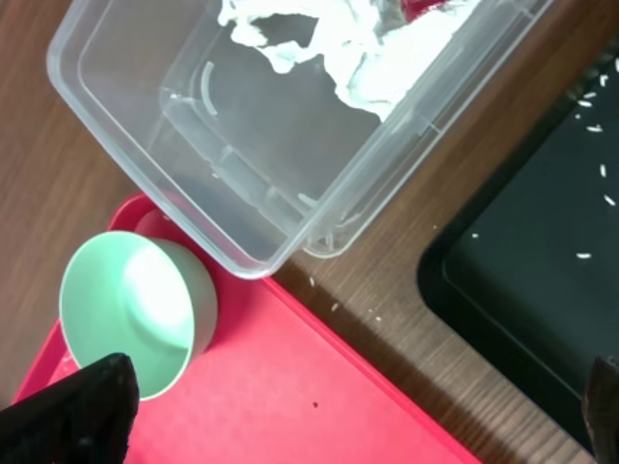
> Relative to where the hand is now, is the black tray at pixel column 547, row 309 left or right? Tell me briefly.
From what I can see, right.
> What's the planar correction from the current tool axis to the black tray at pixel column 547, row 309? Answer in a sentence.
Move the gripper 4.4 inches right and 4.0 inches down.
